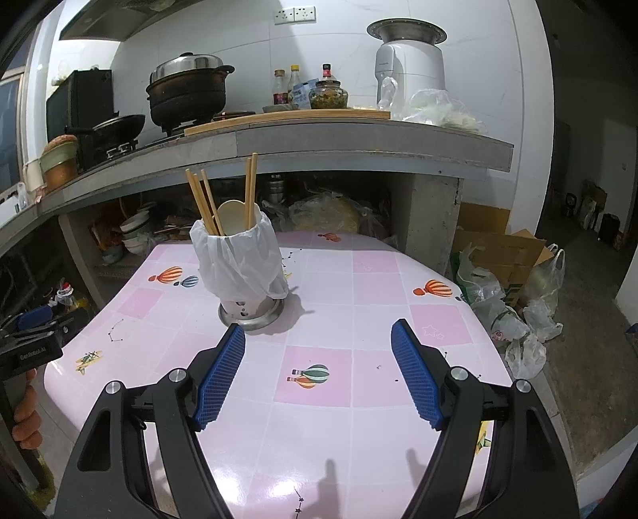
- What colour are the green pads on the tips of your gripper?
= The pads on your gripper tips are blue, not green.
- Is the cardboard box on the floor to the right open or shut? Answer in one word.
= Open
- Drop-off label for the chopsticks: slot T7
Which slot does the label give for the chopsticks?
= Slot T7
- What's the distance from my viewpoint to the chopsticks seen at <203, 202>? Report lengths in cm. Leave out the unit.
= 33.5
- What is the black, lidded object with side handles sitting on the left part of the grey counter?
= It is a cooking pot.
